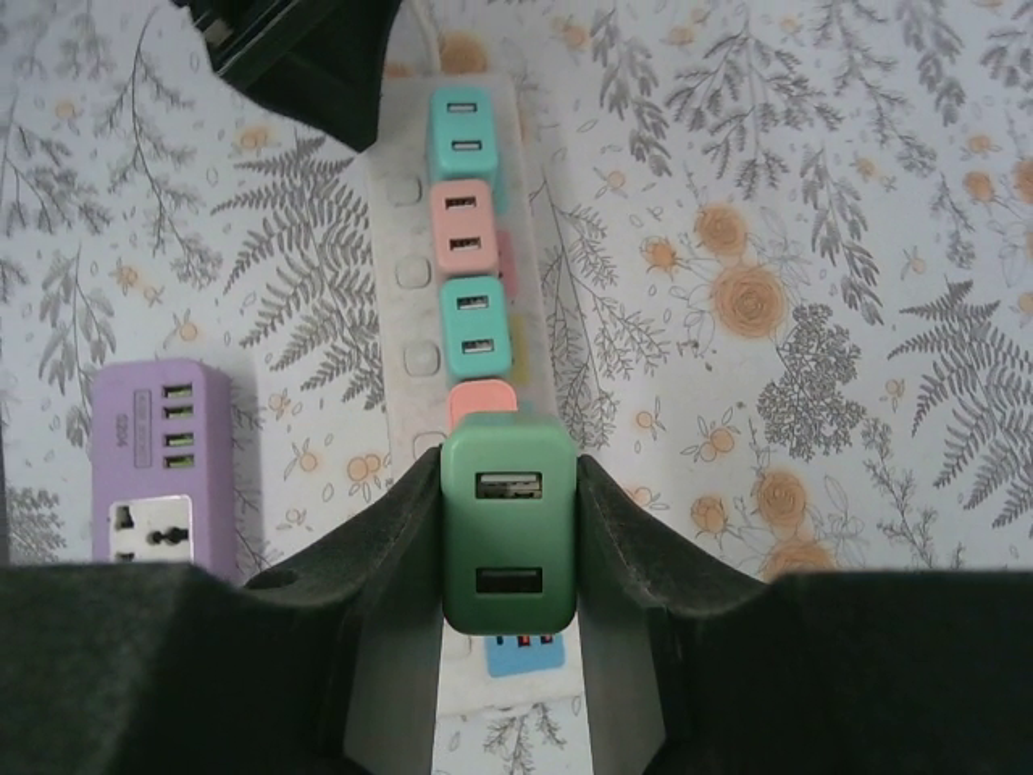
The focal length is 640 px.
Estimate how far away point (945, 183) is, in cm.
36.7
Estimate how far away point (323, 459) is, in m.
0.310
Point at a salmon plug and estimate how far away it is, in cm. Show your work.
Position in the image: (481, 399)
Opposite edges: (448, 409), (514, 389)
Span in pixels = sqrt((514 - 448)^2 + (409 - 389)^2) = 69 px
Actual span: about 2.7 cm
Depth = focal length * actual span / span in pixels = 640 * 2.7 / 69 = 25.0 cm
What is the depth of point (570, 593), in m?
0.119
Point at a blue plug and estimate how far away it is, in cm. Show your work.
Position in the image: (525, 654)
Opposite edges: (488, 657), (565, 655)
Span in pixels = sqrt((565 - 488)^2 + (657 - 655)^2) = 77 px
Actual span: about 3.4 cm
Depth = focal length * actual span / span in pixels = 640 * 3.4 / 77 = 28.3 cm
